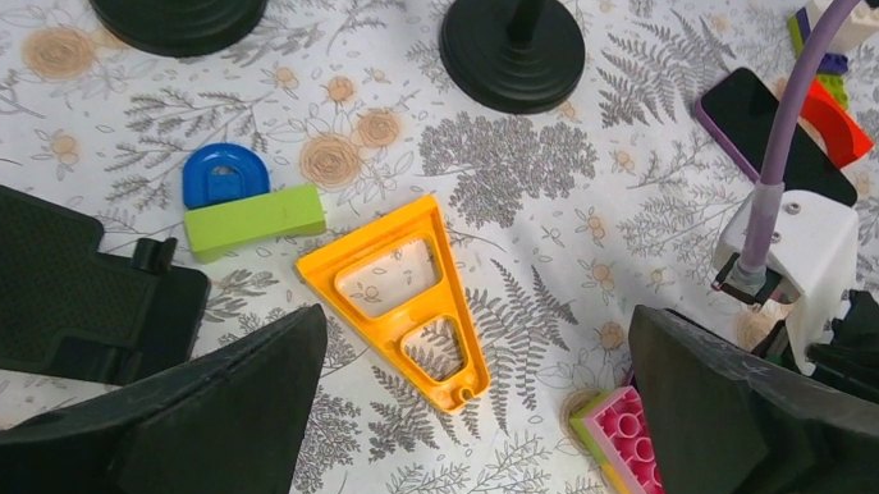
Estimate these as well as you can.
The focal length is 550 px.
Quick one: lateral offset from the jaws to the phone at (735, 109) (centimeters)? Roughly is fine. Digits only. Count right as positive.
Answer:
20
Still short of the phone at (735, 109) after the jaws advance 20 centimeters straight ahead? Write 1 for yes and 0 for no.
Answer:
1
